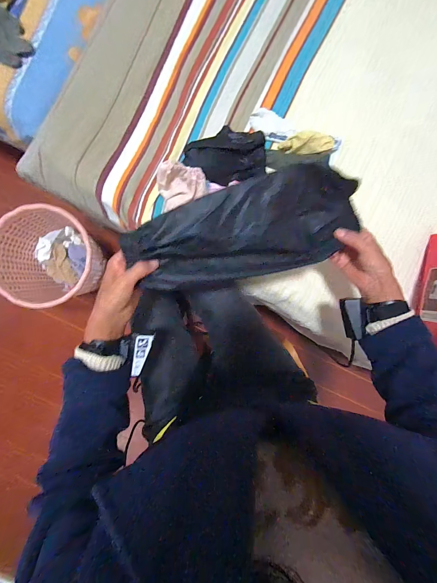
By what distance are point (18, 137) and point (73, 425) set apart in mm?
678

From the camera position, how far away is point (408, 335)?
14.36 inches

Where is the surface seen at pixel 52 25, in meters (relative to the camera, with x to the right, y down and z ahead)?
(-0.354, -0.568, 0.533)

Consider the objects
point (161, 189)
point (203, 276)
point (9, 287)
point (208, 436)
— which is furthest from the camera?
point (9, 287)

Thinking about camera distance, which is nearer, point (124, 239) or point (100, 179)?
point (124, 239)

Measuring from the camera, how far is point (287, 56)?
21.18 inches

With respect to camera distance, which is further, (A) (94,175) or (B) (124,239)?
(A) (94,175)

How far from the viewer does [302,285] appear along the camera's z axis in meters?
0.542

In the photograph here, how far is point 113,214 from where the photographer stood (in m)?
0.546

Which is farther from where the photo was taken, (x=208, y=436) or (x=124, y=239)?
(x=208, y=436)

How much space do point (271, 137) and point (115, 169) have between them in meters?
0.342

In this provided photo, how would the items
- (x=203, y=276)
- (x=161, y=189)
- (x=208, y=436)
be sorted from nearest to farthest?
(x=203, y=276), (x=208, y=436), (x=161, y=189)

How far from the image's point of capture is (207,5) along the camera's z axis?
0.527 metres

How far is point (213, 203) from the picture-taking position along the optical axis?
1.071 feet

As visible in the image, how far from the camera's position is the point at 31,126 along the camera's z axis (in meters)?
0.575

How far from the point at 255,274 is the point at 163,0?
2.057 ft

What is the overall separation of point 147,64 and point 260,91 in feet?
0.835

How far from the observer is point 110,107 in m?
0.539

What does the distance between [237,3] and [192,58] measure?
0.144m

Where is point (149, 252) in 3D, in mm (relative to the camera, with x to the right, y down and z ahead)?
(-93, -52, 335)

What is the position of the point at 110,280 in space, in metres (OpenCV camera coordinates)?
(-0.146, -0.015, 0.339)

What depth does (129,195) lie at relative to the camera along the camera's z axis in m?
0.533

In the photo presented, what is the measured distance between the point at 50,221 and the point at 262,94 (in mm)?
688
